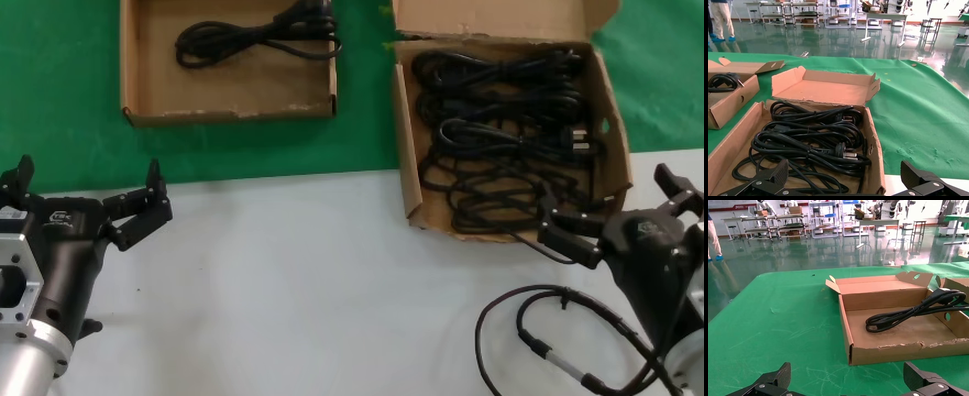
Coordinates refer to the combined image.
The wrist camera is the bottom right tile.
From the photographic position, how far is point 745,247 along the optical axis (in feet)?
14.60

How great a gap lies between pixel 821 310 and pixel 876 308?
158 millimetres

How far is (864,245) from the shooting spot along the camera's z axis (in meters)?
3.98

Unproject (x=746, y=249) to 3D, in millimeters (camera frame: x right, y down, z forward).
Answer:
(-2426, -1281, 4235)

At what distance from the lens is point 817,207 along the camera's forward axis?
450.3 centimetres

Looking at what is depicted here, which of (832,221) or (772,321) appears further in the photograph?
(832,221)

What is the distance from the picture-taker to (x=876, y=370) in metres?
0.28

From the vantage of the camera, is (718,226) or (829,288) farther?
(718,226)

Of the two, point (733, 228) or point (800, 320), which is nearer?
point (800, 320)

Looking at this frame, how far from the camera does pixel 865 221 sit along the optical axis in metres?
2.93

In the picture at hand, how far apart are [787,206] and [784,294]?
16.531ft

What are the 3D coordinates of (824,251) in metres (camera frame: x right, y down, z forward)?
(-0.300, -1.052, 3.702)

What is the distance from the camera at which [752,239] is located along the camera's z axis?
5091 millimetres

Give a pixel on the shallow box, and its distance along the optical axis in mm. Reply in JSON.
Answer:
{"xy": [891, 353], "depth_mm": 277}

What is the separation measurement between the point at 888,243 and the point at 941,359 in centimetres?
417.9

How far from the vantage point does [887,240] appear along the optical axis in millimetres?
4322

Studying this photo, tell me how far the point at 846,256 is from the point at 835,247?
73.9cm

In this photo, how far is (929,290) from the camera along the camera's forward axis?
43.3cm
